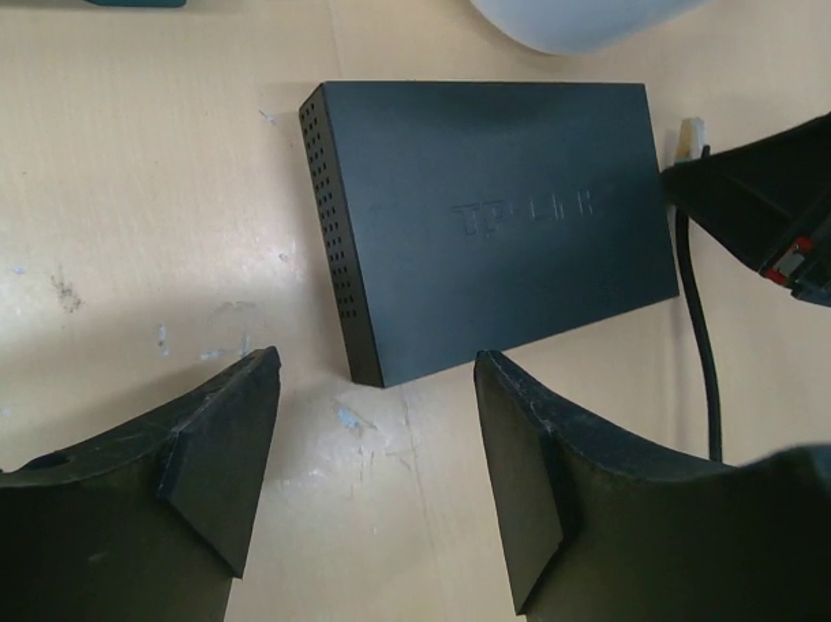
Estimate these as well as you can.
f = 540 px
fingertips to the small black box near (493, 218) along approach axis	64 millimeters
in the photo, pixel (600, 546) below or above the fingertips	Below
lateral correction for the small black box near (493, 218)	Right
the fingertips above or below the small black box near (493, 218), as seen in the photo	Below
